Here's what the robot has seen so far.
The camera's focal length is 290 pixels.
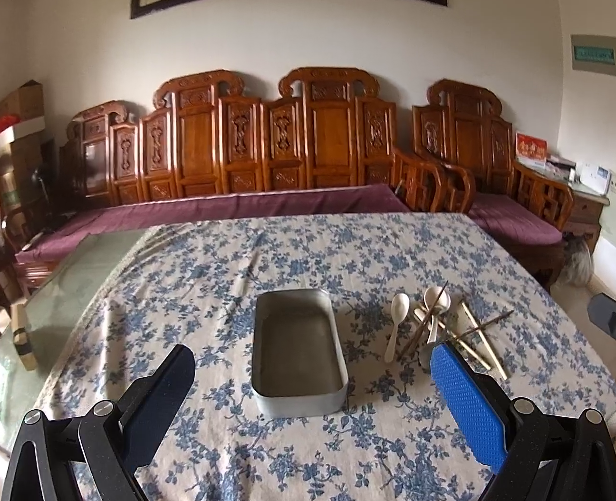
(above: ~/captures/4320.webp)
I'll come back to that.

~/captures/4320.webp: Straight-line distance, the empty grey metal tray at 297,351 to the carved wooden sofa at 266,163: 3.9 feet.
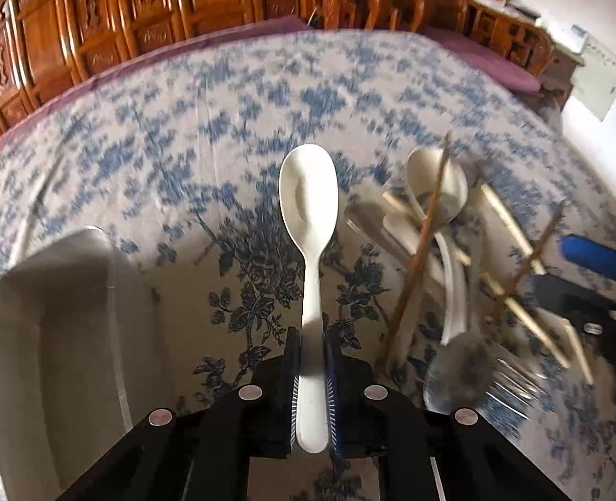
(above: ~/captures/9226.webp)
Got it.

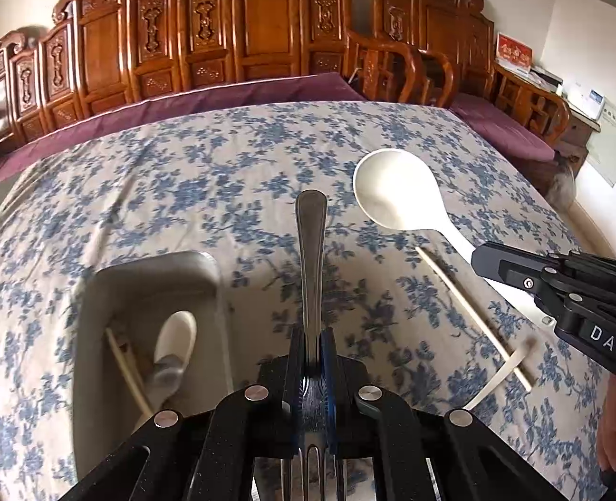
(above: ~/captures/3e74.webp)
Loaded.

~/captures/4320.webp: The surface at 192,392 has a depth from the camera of 1.2 feet.
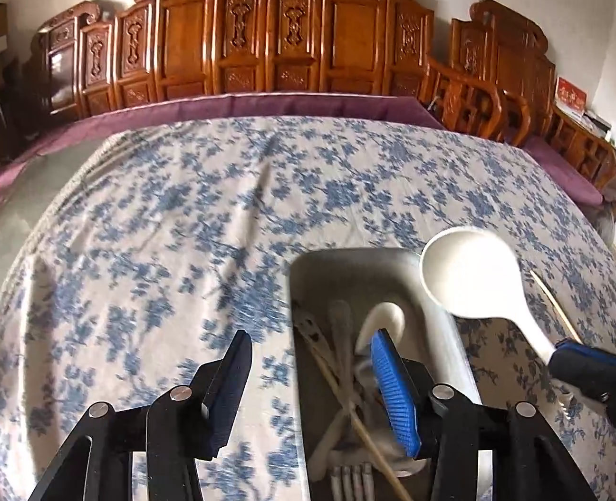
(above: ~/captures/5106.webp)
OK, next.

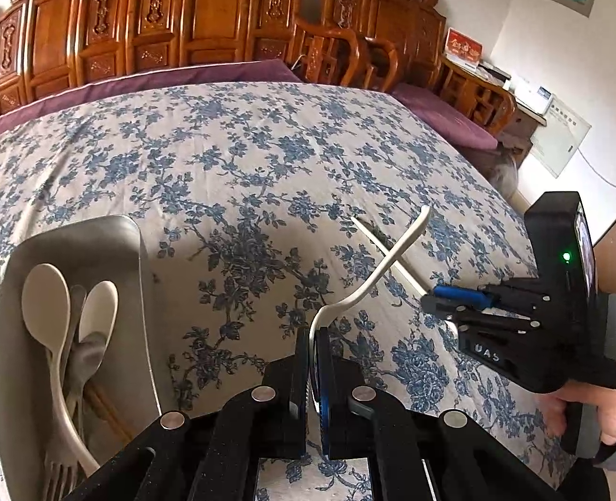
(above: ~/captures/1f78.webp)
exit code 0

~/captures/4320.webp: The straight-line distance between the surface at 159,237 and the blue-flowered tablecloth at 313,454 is 2.4 feet.
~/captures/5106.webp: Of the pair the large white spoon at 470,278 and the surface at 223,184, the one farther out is the surface at 223,184.
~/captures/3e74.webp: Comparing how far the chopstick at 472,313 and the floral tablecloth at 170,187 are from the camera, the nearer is the chopstick.
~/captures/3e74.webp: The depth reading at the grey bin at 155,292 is 0.8 feet.
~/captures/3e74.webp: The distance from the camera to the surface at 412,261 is 1.0 feet.
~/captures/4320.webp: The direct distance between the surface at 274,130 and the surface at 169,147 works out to 1.9 feet.
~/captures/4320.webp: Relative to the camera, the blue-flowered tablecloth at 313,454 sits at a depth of 1.0 feet.
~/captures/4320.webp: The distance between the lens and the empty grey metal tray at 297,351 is 1.4 feet.
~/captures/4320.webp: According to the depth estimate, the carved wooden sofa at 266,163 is 4.8 feet from the camera.
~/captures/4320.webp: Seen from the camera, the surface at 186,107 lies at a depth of 4.4 feet.
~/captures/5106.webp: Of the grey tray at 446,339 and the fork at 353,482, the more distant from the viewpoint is the grey tray.
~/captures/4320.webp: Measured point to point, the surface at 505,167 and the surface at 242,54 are 5.5 feet apart.
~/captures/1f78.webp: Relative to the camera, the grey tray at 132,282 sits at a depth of 0.7 feet.
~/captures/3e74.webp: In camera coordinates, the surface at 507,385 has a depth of 0.7 feet.
